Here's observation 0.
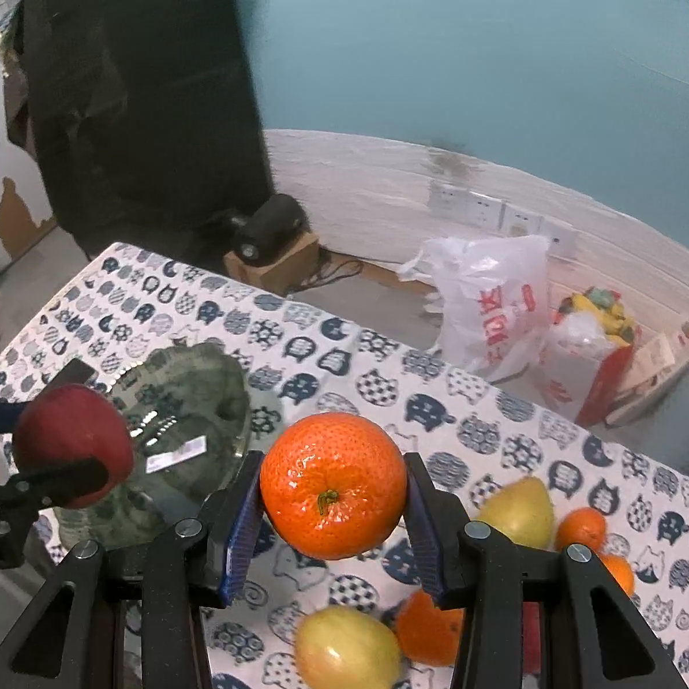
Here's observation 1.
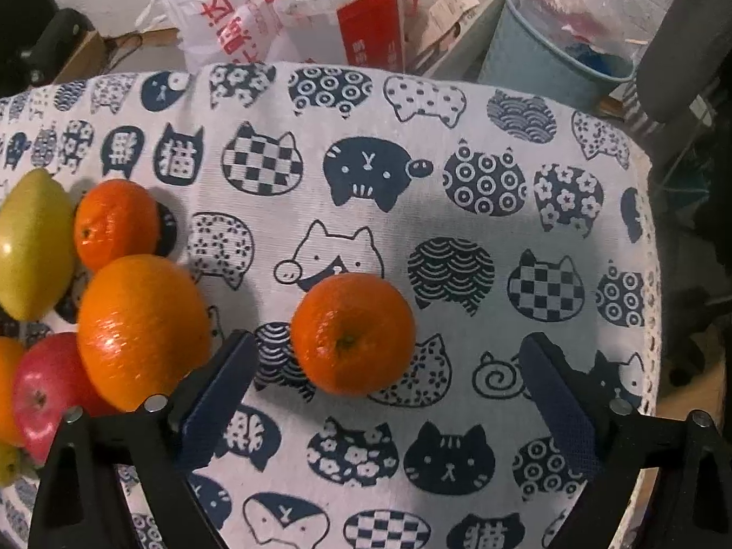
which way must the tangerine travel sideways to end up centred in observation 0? left
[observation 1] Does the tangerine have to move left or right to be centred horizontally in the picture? right
